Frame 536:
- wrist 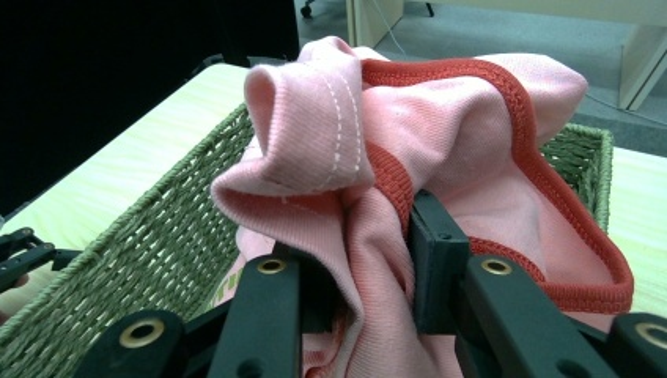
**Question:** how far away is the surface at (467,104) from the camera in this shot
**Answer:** 9.1 cm

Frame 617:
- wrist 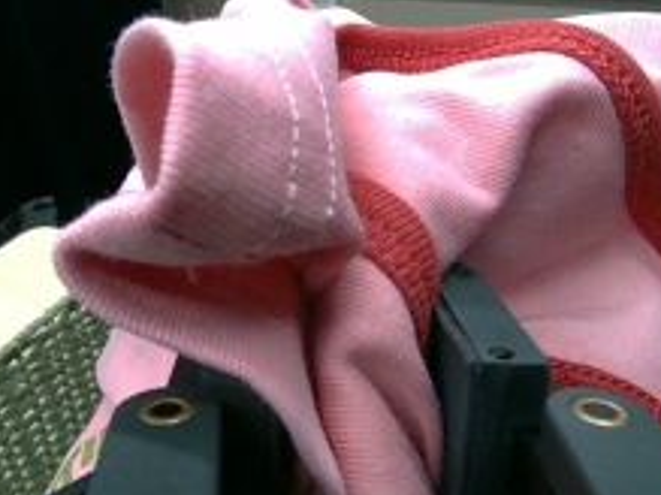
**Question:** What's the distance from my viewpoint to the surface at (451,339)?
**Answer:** 8.1 cm

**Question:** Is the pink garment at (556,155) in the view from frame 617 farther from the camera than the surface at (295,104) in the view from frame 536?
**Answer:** Yes

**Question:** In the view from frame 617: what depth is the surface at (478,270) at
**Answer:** 10.6 cm

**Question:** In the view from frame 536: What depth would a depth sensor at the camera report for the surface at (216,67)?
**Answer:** 55.6 cm

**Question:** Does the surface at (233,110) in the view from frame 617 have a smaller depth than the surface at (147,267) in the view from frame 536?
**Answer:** Yes

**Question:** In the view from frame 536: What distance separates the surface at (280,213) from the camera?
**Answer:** 7.3 cm

